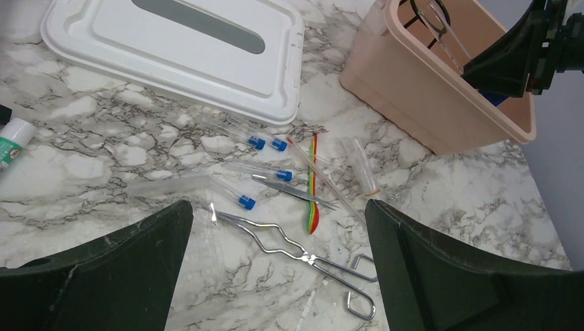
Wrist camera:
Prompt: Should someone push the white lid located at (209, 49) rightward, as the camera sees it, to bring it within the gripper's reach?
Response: Yes

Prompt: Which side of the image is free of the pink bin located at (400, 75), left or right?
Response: Left

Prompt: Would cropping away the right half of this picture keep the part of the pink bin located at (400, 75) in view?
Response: No

